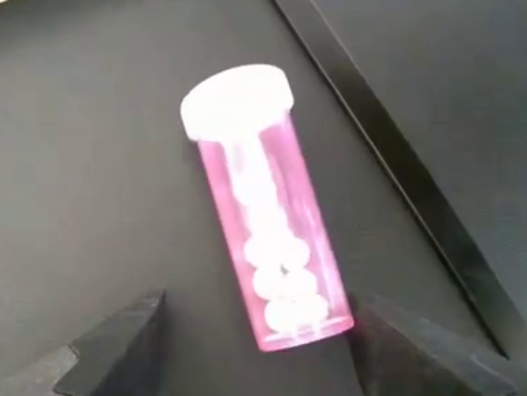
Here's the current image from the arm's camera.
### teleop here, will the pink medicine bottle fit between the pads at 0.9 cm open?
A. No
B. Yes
A

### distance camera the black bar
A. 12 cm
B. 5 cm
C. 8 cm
A

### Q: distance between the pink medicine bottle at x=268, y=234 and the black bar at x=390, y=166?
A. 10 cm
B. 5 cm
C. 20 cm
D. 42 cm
B

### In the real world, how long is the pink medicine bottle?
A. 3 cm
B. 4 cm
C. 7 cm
C

